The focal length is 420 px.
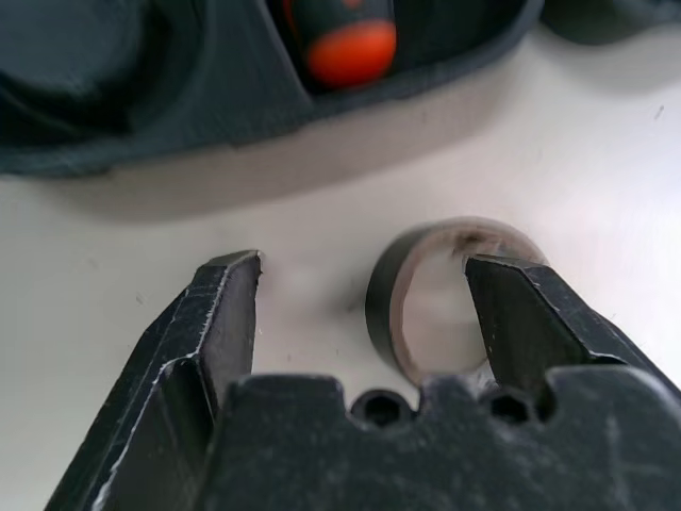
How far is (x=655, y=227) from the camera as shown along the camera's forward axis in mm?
141

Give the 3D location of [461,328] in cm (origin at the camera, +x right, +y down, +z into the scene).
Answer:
(3.3, 2.1, 11.5)

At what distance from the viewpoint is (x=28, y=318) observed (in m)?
0.096

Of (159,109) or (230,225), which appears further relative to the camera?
(230,225)

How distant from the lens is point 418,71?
9.2 cm

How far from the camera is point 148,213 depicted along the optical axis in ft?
0.333

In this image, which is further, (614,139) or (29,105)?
(614,139)

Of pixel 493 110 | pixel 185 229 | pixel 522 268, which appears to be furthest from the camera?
pixel 493 110

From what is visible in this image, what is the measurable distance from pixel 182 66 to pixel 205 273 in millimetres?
42

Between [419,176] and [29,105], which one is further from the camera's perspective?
[419,176]

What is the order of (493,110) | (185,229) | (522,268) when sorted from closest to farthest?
(522,268) → (185,229) → (493,110)

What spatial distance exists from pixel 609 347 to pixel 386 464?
0.133 feet

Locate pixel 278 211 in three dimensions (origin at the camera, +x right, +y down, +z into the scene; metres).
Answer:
(-0.016, -0.010, 0.110)

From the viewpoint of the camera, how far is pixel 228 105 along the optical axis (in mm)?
84

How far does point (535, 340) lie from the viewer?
76mm

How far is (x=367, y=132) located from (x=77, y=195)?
0.242 ft

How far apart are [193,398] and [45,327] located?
5.8 centimetres

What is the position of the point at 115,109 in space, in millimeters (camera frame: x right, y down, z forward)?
(-47, -29, 86)

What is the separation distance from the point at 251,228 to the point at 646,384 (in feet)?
0.280

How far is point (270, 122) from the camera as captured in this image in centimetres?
8.6

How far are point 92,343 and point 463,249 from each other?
9.7cm

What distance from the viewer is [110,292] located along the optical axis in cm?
10.0

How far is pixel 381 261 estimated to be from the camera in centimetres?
11.5
